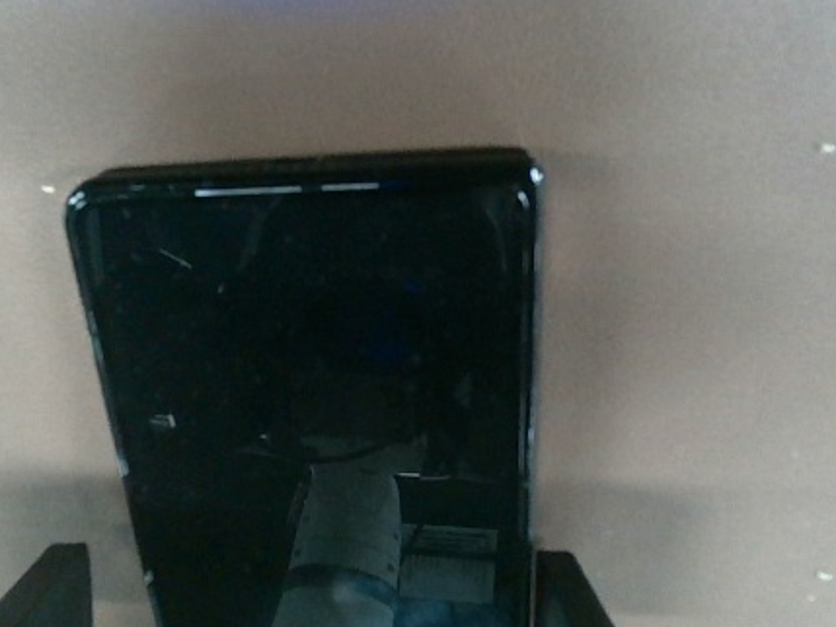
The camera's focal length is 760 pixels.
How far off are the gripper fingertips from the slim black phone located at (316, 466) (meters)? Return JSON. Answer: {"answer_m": 0.050}
